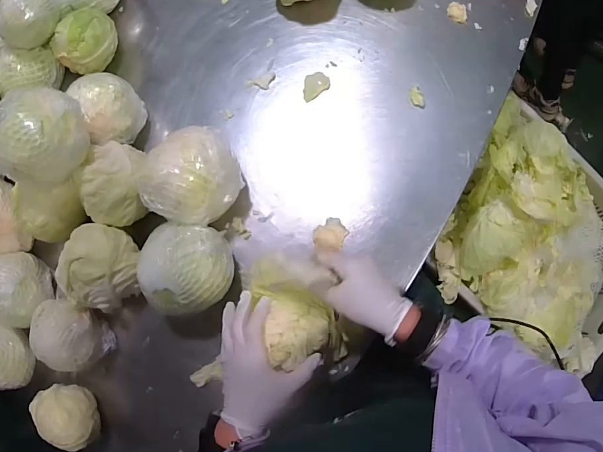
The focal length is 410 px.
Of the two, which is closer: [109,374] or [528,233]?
[109,374]

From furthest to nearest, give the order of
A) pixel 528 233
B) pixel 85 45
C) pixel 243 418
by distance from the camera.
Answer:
1. pixel 528 233
2. pixel 85 45
3. pixel 243 418

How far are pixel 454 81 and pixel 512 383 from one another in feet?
1.536

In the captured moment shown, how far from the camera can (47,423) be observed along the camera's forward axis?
485 mm

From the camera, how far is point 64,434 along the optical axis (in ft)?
1.584

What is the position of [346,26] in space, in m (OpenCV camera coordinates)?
(0.081, -0.338, 0.634)

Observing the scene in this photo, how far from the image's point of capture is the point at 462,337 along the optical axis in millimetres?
388

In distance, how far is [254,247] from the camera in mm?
583

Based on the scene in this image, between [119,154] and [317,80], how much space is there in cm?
33.0

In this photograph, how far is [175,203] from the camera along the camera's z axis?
50.1 centimetres

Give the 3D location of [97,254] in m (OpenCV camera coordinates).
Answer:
(-0.272, 0.047, 0.501)

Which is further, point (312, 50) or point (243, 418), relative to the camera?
point (312, 50)

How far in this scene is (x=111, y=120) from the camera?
55.9 centimetres

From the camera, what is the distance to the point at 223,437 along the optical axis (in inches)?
15.80

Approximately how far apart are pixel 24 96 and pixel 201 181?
0.290 m

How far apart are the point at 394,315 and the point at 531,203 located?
461mm

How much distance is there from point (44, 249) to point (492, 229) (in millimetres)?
832

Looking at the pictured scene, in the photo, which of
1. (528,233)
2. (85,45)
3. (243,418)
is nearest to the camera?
(243,418)

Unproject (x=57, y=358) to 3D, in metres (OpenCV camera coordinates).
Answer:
(-0.347, 0.210, 0.495)

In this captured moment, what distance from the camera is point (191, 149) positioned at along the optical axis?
495 millimetres

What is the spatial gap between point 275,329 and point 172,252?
153 millimetres

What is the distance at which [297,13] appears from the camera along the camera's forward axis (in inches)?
25.52

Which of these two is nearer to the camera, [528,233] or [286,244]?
[286,244]
